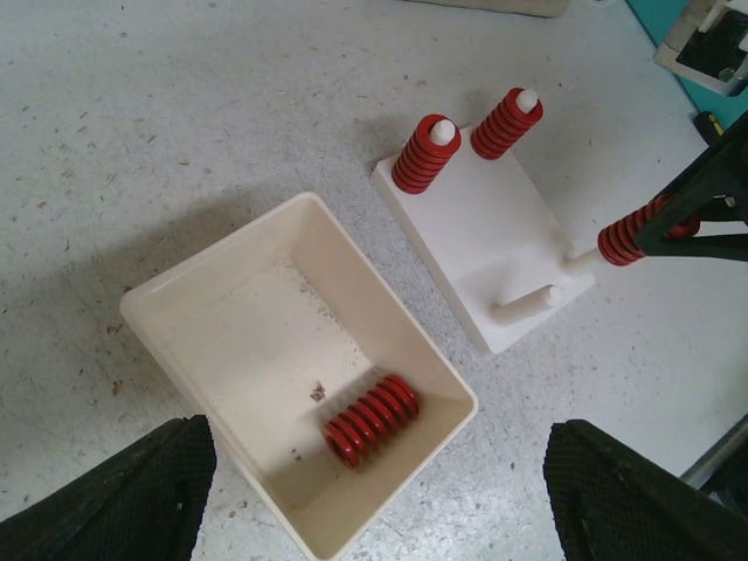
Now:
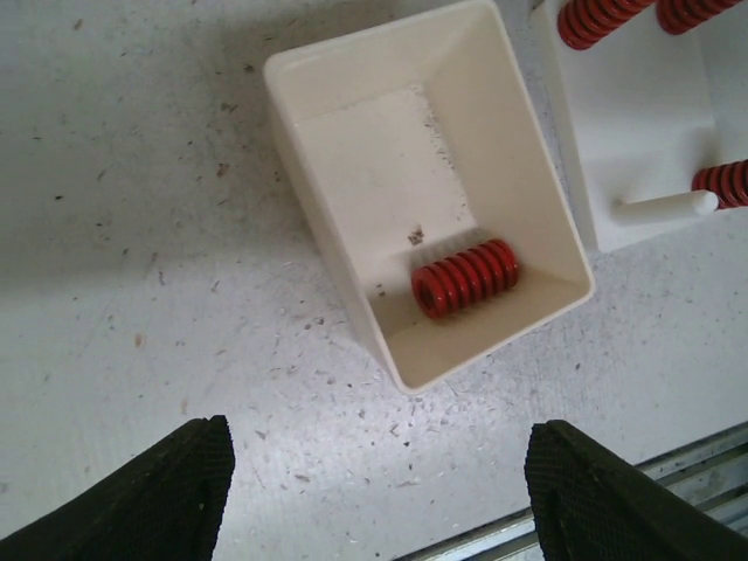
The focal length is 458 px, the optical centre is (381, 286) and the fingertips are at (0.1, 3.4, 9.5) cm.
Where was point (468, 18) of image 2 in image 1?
[300, 208]
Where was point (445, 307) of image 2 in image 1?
[357, 456]
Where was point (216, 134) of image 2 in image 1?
[106, 356]
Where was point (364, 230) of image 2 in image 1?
[265, 404]
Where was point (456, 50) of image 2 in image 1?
[303, 230]
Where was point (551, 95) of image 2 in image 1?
[408, 232]
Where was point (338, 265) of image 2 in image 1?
[235, 454]
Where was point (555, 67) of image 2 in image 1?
[402, 211]
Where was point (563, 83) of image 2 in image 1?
[413, 223]
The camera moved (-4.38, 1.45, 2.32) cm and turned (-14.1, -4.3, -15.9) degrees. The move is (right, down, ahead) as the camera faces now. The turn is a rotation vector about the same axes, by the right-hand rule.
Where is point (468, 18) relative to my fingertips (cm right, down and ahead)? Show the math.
Same point in image 1: (300, 208)
Lens distortion: small
With the camera's turn undone = (300, 208) rotated by (14.1, 4.3, 15.9) degrees = (372, 71)
Disparity in x = 372 - 468 = -96 px
Pixels from centre = 372 - 381 = -9 px
Depth = (focal length × move right - pixels from centre × move ahead) / disparity = (458 × (-4.38) - (-9) × 2.32) / (-96) = (-2006.04 - (-20.88)) / (-96) = -1985.16 / (-96) = 20.7 cm
Right of the camera ≈ 4.0 cm
Down from the camera ≈ -12.3 cm
Offset = (right, down, depth) - fingertips = (4.0, -12.3, 20.7) - (0.1, 3.4, 9.5) = (3.9, -15.7, 11.2) cm
Between the fingers? no
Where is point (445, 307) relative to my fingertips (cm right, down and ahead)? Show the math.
Same point in image 1: (357, 456)
Lens distortion: small
With the camera's turn undone = (357, 456) rotated by (14.1, 4.3, 15.9) degrees = (364, 330)
Disparity in x = 364 - 445 = -81 px
Pixels from centre = 364 - 381 = -17 px
Depth = (focal length × move right - pixels from centre × move ahead) / disparity = (458 × (-4.38) - (-17) × 2.32) / (-81) = (-2006.04 - (-39.44)) / (-81) = -1966.6 / (-81) = 24.3 cm
Right of the camera = (x - centre x) × depth / focal length = (445 - 381) × 24.3 / 458 = 3.4 cm
Down from the camera = (y - centre y) × depth / focal length = (307 - 286) × 24.3 / 458 = 1.1 cm
Offset = (right, down, depth) - fingertips = (3.4, 1.1, 24.3) - (0.1, 3.4, 9.5) = (3.3, -2.3, 14.8) cm
Between the fingers? no
